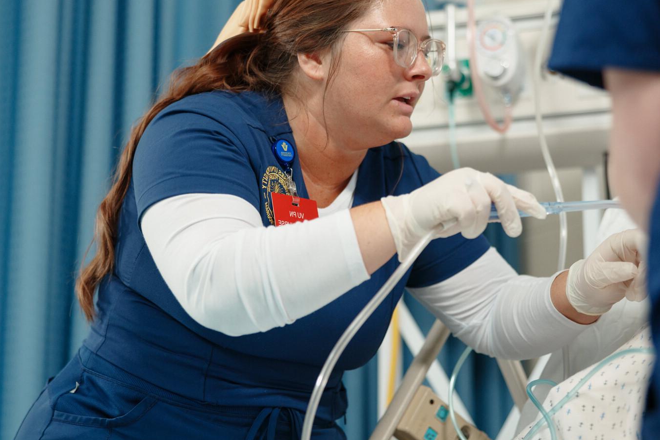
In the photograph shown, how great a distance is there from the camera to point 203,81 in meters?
1.35

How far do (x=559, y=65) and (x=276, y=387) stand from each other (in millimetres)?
868

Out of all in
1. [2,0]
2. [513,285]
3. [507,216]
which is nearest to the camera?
[507,216]

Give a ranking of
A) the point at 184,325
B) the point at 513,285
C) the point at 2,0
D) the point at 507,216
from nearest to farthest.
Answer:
the point at 507,216 < the point at 184,325 < the point at 513,285 < the point at 2,0

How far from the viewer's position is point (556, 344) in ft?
4.46

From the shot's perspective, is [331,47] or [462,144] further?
[462,144]

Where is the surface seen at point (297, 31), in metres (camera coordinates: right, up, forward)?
(-0.06, 0.33, 1.38)

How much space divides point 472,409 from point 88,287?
3.90 ft

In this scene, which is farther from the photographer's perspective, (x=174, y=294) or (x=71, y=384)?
(x=71, y=384)

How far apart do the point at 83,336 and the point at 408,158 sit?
87 cm

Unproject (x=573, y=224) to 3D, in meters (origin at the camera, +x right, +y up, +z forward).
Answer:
(0.71, -0.01, 2.29)

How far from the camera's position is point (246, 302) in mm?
945

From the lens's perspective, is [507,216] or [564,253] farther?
[564,253]

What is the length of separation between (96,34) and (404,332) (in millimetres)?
1028

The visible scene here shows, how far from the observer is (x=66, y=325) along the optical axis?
1.92 m

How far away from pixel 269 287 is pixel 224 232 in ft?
0.33

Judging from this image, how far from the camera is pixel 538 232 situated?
2309mm

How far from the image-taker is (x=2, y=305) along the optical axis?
184cm

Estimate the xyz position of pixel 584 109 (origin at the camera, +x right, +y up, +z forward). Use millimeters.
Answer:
(584, 255, 1801)

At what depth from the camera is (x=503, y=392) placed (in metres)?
2.18

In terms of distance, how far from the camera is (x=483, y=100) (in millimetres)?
1823

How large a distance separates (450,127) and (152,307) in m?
0.94

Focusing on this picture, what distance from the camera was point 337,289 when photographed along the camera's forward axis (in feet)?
3.13
